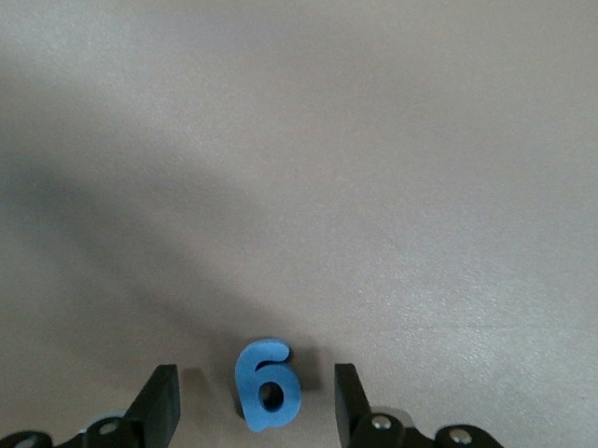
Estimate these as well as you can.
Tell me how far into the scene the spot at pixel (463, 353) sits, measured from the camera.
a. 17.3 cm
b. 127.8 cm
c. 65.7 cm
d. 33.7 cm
a
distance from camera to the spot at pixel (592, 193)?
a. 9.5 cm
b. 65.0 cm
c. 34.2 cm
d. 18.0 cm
d
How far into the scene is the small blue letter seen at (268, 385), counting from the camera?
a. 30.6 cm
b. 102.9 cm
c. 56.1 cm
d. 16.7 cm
d
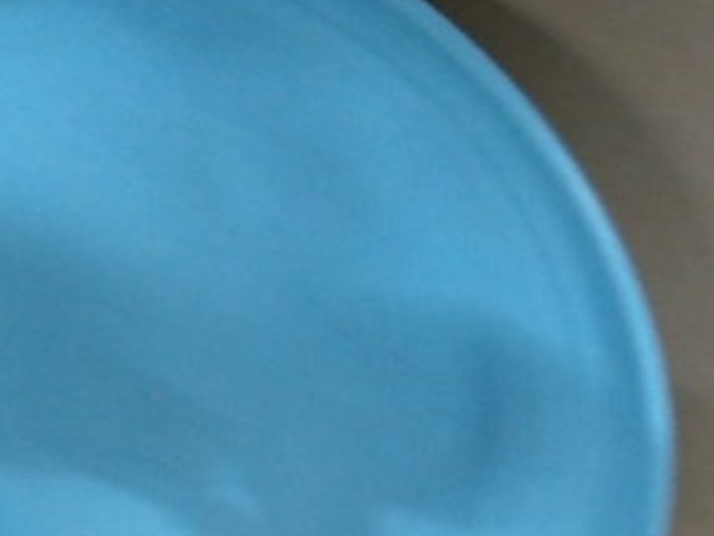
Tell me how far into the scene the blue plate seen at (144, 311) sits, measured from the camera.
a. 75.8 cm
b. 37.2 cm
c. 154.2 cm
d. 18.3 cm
d
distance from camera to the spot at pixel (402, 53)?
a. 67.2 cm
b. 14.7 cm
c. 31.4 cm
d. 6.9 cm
b
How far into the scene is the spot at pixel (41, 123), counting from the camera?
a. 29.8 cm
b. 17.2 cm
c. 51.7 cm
b
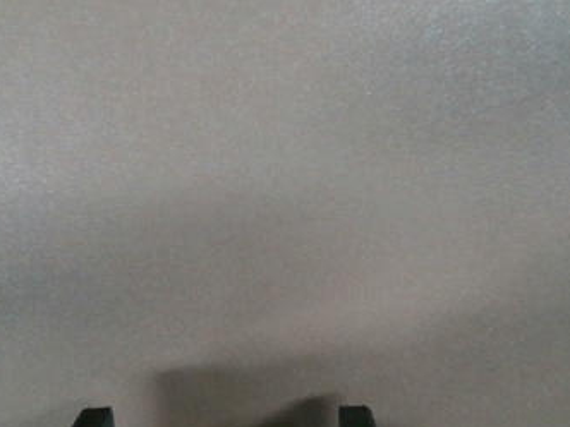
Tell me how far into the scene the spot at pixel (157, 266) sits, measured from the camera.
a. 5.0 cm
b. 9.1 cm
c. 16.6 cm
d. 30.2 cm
c
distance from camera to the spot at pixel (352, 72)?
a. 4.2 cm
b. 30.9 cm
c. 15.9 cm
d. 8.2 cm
c
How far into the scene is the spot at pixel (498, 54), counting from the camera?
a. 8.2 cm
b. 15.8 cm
b
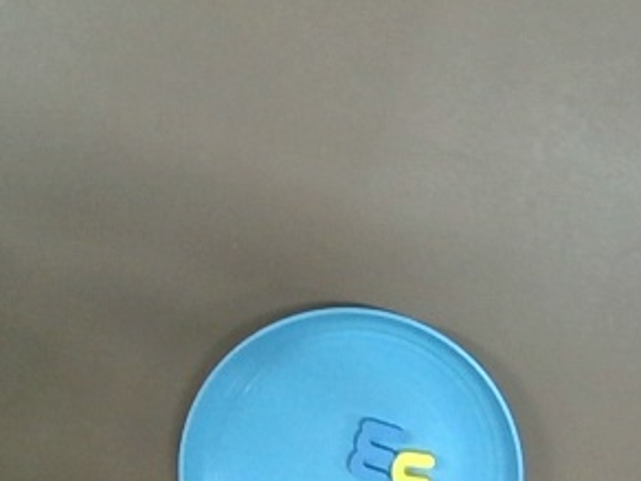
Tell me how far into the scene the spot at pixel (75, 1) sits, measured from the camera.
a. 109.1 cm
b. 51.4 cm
b
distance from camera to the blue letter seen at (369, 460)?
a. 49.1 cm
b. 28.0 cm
a
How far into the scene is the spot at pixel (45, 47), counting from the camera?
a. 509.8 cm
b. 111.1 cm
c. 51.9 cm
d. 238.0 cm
c
